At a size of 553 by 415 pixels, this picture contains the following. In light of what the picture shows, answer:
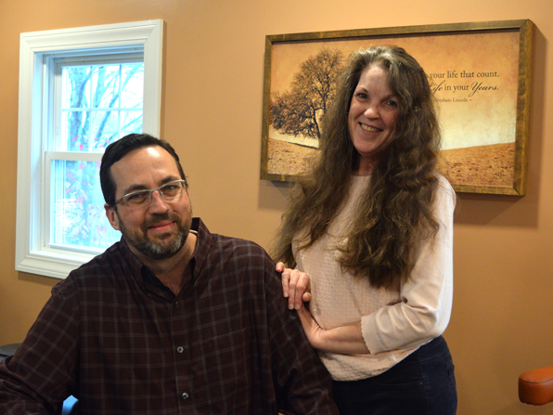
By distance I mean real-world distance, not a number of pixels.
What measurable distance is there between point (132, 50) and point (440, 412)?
2.45 meters

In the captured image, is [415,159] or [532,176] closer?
[415,159]

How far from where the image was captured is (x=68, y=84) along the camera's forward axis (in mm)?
3404

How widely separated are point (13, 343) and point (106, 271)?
7.91ft

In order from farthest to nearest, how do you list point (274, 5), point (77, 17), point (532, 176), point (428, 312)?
point (77, 17) → point (274, 5) → point (532, 176) → point (428, 312)

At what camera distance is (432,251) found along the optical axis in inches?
54.0

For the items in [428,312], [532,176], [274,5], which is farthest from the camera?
[274,5]

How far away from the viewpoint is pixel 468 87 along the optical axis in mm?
2198

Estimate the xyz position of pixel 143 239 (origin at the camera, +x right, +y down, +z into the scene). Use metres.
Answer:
(-0.35, 0.08, 1.45)

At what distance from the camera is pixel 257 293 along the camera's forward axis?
151cm

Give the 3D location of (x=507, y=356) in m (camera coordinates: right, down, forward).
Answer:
(0.89, 0.58, 2.20)

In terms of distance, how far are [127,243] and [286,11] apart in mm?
1535

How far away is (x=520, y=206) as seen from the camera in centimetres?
214

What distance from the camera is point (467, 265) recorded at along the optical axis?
7.35 ft

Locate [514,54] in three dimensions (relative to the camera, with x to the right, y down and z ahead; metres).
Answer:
(0.88, -0.57, 2.11)

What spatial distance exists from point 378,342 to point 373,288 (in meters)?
0.14

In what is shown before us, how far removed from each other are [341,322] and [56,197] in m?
2.51

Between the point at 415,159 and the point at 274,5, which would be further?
the point at 274,5

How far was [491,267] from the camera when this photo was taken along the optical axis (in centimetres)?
220

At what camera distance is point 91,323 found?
1.42 m

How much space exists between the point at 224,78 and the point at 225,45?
0.16 m

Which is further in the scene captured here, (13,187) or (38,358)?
(13,187)

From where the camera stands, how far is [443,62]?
7.35ft
